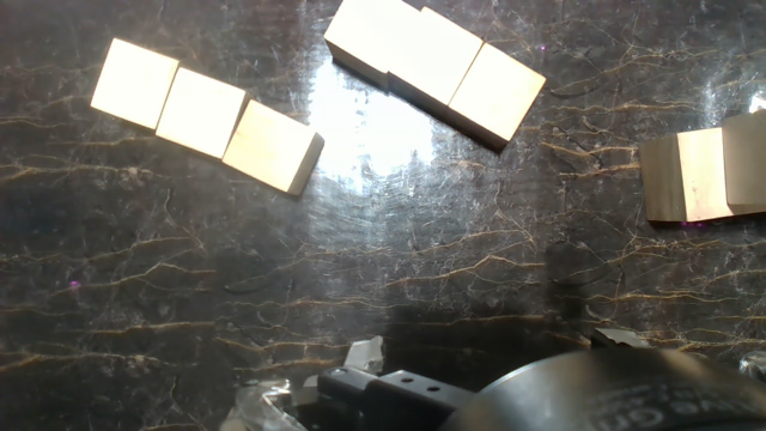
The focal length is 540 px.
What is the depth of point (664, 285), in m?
0.43
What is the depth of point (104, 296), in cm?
42.8
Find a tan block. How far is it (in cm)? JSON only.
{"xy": [275, 147], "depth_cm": 37.7}
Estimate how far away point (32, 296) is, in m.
0.43
